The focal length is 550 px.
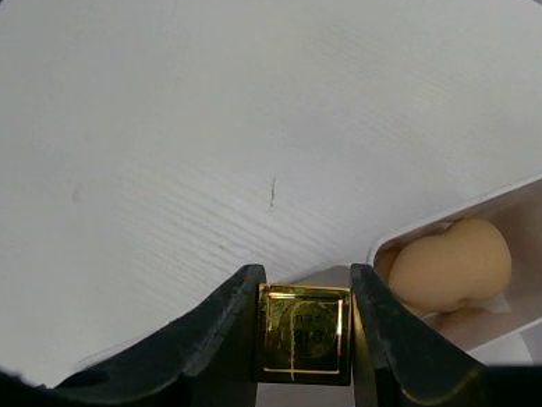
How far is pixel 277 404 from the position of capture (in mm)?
276

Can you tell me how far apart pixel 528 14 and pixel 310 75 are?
0.146m

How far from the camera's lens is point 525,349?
29.0 cm

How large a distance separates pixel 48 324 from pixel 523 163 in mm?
283

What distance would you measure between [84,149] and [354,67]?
6.43 inches

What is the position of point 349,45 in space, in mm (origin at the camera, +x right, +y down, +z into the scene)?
(48, -95, 327)

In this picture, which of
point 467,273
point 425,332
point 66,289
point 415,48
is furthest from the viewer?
point 415,48

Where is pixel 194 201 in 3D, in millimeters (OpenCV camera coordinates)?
(-42, -1, 313)

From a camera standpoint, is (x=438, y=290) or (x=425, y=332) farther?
(x=438, y=290)

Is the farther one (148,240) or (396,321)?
(148,240)

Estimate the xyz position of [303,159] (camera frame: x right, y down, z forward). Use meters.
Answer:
(0.019, -0.025, 0.315)

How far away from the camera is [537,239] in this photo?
0.241 m

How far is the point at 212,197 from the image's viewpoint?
1.026ft

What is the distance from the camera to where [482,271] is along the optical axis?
9.13 inches

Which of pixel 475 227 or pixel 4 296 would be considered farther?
pixel 4 296

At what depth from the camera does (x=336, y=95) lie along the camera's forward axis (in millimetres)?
322

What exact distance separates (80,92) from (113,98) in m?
0.019

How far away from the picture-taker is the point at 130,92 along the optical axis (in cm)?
32.5

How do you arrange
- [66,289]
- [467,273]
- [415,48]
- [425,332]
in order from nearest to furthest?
[425,332] → [467,273] → [66,289] → [415,48]

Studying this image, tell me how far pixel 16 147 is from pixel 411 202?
0.226 m

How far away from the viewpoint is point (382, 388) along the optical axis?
0.068m

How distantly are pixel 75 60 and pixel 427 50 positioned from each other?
0.682 feet

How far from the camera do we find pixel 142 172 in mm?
316
